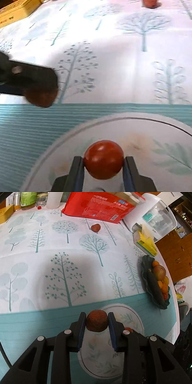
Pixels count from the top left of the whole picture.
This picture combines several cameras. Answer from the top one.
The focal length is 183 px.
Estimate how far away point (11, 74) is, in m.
0.11
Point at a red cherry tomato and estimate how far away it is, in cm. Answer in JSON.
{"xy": [104, 159], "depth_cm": 11.1}
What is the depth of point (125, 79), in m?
0.21
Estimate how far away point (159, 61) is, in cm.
21.5
